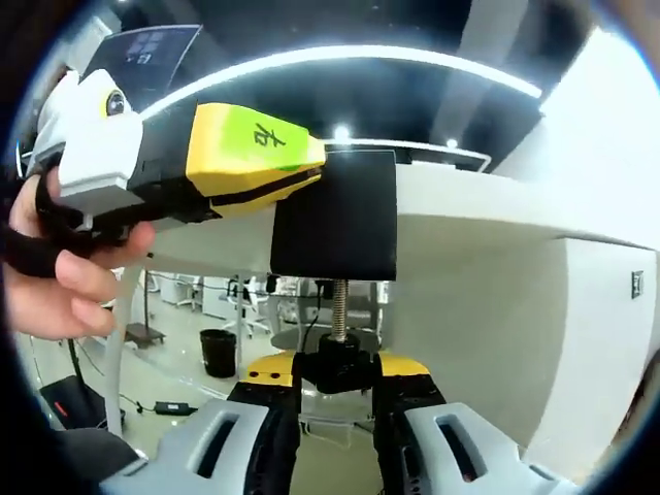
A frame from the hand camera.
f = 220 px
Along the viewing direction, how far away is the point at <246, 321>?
89 in
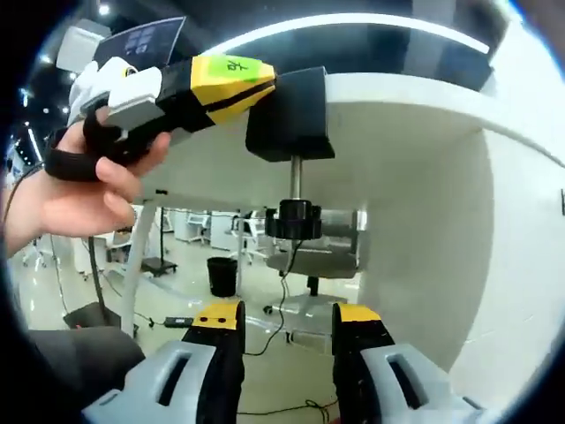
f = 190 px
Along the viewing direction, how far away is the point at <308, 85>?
4 in
